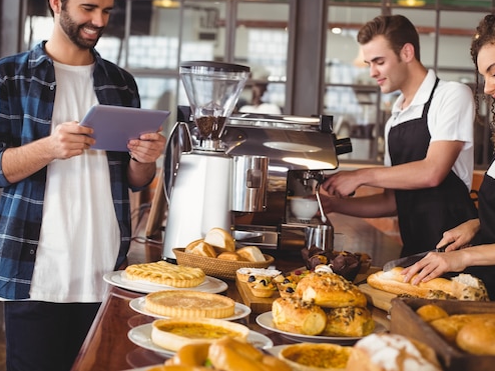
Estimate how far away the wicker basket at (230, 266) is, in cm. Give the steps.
Edge pixels: (172, 252), (274, 260)
Physical size ~ 24.4 cm
Apparent size = sqrt((274 - 172)**2 + (260 - 252)**2) = 102 px
Focal length ~ 770 px
Depth = focal length * physical size / apparent size = 770 * 24.4 / 102 = 184.2 cm
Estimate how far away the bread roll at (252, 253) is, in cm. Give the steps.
Edge pixels: (236, 253), (263, 254)
Physical size ~ 6.7 cm
Apparent size = sqrt((263 - 236)**2 + (254 - 253)**2) = 27 px
Depth = focal length * physical size / apparent size = 770 * 6.7 / 27 = 191.1 cm
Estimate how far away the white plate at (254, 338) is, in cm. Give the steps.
Edge pixels: (127, 337), (272, 346)
Physical size ~ 23.2 cm
Apparent size = sqrt((272 - 127)**2 + (346 - 337)**2) = 145 px
Depth = focal length * physical size / apparent size = 770 * 23.2 / 145 = 123.2 cm
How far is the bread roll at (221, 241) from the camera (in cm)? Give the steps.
Edge pixels: (206, 234), (235, 248)
Physical size ~ 8.3 cm
Apparent size = sqrt((235 - 206)**2 + (248 - 234)**2) = 32 px
Depth = focal length * physical size / apparent size = 770 * 8.3 / 32 = 199.7 cm
